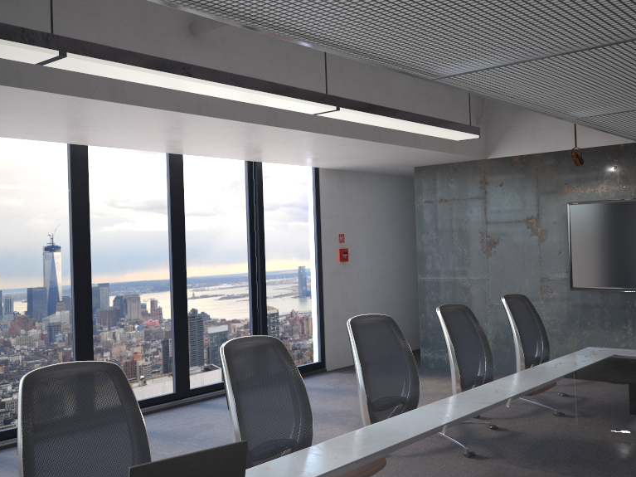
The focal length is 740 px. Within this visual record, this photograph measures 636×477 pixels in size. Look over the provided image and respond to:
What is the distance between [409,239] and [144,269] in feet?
15.7

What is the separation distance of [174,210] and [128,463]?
501 centimetres

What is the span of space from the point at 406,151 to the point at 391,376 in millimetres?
4009

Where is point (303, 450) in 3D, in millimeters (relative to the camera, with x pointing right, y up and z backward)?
(-61, -858, -2980)

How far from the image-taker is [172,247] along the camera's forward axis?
7.49m

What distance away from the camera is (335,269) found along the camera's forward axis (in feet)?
31.1

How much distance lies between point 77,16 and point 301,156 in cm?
366

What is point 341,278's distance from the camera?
31.4 ft

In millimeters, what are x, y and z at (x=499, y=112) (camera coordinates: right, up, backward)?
(2122, 1475, -8670)

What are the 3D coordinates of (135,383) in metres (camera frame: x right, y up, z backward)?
(-1.77, -1.41, -7.10)

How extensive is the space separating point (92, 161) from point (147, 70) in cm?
347

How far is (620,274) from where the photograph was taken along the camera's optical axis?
7.73 metres

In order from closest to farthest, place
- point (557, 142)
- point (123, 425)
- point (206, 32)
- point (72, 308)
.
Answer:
1. point (123, 425)
2. point (206, 32)
3. point (72, 308)
4. point (557, 142)

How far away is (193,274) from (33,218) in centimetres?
191

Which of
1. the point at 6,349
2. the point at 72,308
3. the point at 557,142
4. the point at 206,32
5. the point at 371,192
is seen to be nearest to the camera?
the point at 206,32

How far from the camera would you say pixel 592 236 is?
790 cm

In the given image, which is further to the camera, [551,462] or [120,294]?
[120,294]

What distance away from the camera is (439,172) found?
30.1 ft

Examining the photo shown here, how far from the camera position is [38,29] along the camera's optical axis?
427cm

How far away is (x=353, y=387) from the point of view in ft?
26.7

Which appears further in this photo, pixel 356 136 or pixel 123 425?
pixel 356 136

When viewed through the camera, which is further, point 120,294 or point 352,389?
point 352,389

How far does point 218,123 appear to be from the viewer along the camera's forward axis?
220 inches
